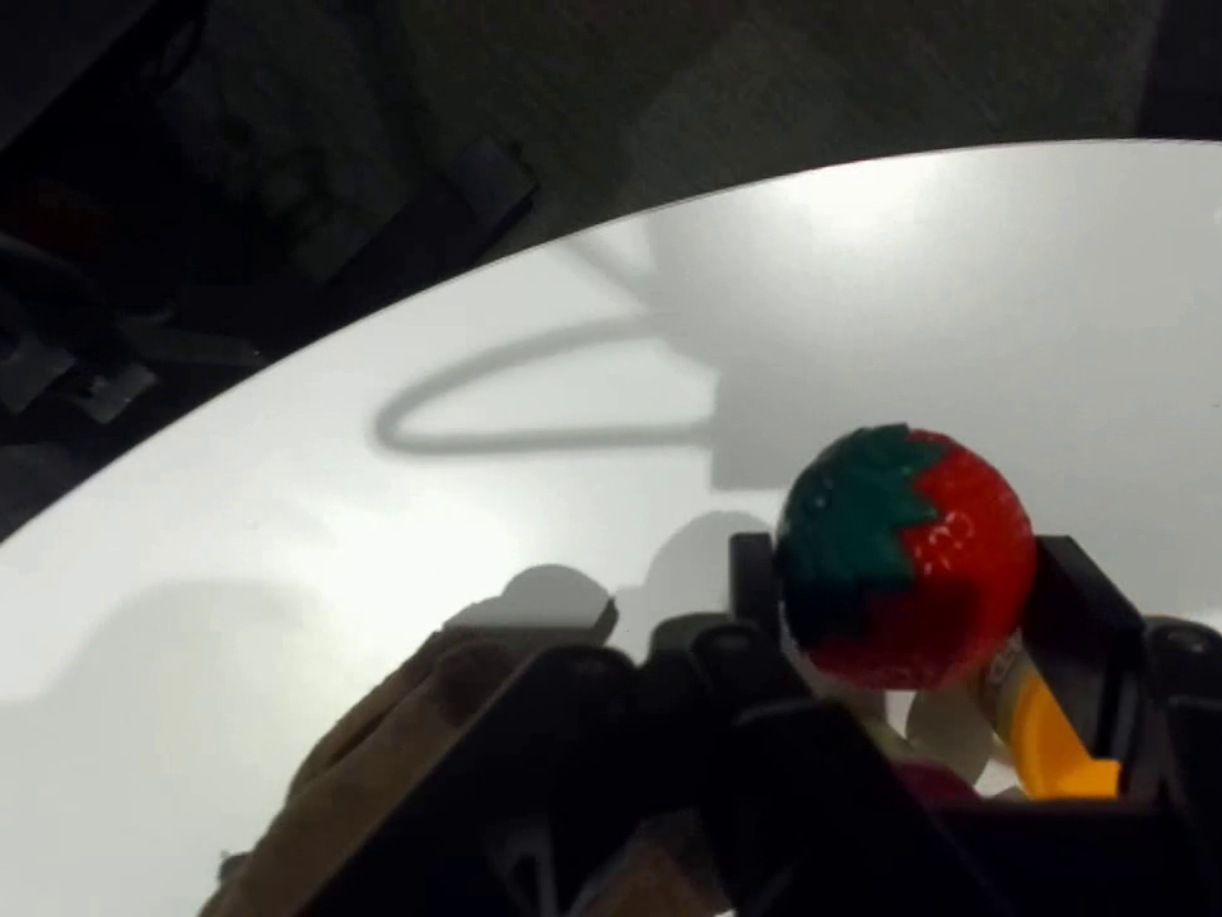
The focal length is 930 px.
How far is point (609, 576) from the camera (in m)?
0.26
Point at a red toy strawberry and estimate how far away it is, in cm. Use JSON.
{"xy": [909, 561], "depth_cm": 14.5}
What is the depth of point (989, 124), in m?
1.01
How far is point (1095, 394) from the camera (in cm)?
26.5
